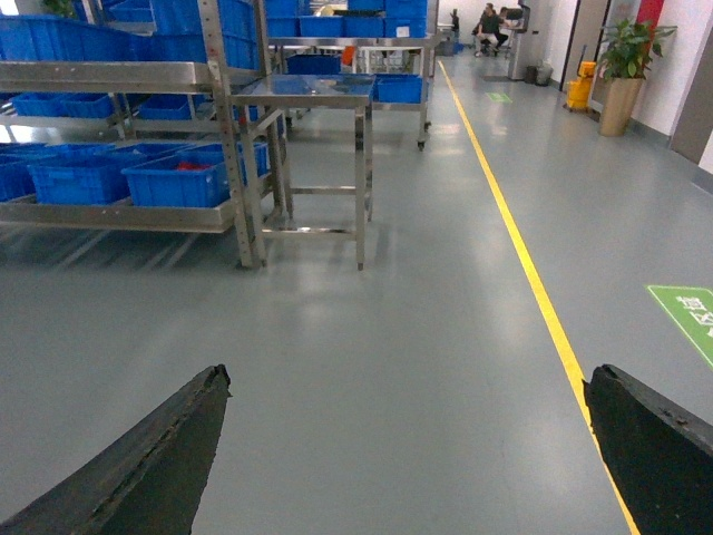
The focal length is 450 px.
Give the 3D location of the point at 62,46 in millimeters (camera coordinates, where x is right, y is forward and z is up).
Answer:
(-1082, 1608, 838)

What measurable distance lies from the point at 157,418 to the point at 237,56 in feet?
7.586

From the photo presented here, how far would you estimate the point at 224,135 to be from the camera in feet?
5.759

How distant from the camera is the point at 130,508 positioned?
65 mm

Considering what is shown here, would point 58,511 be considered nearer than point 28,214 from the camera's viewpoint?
Yes

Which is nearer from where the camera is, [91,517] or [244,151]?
[91,517]

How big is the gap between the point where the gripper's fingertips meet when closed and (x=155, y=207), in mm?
1959

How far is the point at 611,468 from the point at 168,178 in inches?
76.30

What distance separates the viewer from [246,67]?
7.078ft

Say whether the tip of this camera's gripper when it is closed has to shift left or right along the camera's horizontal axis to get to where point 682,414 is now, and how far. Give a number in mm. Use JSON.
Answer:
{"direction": "right", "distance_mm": 54}

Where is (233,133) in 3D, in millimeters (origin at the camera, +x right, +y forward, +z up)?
(-517, 1779, 578)

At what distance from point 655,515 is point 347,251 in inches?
87.48

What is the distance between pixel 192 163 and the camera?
2213 mm

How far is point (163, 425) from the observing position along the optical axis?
0.077m

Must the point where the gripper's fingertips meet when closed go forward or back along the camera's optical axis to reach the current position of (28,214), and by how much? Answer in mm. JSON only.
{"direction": "forward", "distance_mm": 1787}

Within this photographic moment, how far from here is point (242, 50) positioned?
209.8 centimetres

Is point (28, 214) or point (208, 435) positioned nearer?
point (208, 435)

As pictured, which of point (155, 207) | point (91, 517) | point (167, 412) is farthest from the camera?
point (155, 207)

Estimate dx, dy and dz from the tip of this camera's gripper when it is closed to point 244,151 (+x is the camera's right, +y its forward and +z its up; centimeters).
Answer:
(-49.9, 174.4, 54.8)

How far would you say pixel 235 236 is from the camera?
2.440 meters

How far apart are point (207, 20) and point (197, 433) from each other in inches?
71.79

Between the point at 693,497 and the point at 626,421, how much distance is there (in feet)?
0.053

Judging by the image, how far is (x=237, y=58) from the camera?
206.6 centimetres

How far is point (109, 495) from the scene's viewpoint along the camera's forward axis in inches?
2.46

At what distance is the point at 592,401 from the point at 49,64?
6.620 feet

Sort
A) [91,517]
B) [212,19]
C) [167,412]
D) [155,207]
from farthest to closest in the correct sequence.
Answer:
[155,207] > [212,19] > [167,412] > [91,517]

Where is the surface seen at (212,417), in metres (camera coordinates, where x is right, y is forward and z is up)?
(-0.030, 0.090, -0.028)
